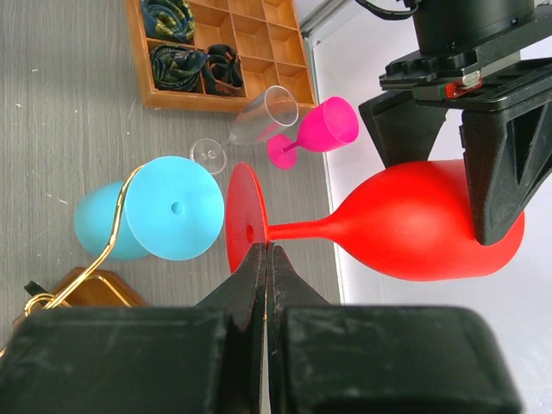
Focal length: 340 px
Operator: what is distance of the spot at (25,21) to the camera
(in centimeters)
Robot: 46.0cm
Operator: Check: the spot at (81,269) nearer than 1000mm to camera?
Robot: yes
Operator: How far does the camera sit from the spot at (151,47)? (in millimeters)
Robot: 521mm
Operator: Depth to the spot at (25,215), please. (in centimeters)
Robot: 42.2cm
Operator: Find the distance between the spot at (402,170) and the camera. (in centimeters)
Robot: 20.5cm
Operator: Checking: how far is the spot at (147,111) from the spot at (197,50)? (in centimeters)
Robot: 12.3cm
